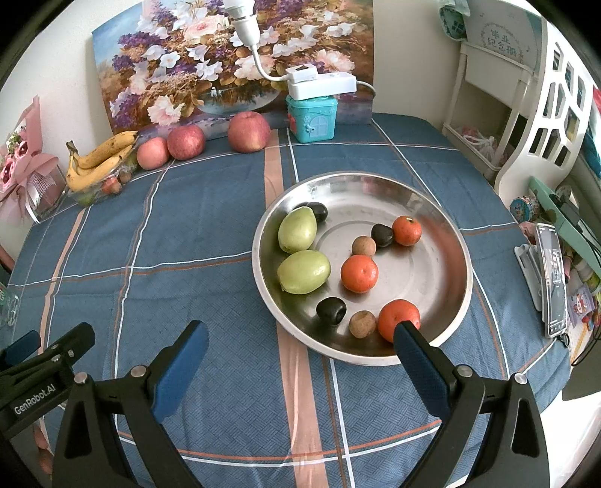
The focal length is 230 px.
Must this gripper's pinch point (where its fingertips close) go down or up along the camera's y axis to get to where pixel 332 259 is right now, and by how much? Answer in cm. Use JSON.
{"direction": "up", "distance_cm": 3.4}

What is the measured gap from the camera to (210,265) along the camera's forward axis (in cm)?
24.9

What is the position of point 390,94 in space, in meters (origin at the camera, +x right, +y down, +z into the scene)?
(0.229, -0.411, 0.437)

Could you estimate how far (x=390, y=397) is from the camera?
0.166 meters

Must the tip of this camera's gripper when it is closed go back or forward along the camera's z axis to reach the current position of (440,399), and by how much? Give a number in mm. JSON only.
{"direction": "back", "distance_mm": 72}

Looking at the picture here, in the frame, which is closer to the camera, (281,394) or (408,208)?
(281,394)

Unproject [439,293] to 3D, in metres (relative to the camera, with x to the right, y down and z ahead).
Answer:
(0.151, 0.038, 0.214)

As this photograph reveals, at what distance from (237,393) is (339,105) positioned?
20.06 inches

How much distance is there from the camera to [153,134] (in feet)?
1.242

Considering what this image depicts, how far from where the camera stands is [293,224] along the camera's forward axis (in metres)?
0.236

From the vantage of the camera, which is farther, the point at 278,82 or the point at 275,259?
the point at 278,82

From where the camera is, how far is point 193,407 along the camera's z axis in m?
0.164

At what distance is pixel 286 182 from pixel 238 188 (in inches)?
2.76

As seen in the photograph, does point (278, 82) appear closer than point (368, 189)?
No

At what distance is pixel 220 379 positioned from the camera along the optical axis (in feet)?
0.596

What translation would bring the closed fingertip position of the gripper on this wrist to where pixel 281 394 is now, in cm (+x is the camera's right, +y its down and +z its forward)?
(-1.6, 8.2, 4.5)

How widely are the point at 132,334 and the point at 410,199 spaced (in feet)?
1.235

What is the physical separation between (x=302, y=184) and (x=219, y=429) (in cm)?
27.8

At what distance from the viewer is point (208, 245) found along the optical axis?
264 mm

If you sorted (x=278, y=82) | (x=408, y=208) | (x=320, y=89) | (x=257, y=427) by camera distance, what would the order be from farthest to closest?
(x=278, y=82), (x=320, y=89), (x=408, y=208), (x=257, y=427)

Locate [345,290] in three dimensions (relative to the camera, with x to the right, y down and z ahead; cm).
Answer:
(4.7, 3.3, 22.8)

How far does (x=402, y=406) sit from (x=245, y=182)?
335 millimetres

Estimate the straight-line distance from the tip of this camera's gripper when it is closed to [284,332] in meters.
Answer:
0.085

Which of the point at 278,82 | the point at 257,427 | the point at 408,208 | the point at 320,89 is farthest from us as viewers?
the point at 278,82

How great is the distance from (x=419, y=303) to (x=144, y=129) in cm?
58.8

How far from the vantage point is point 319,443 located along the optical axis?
148 mm

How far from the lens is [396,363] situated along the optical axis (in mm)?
156
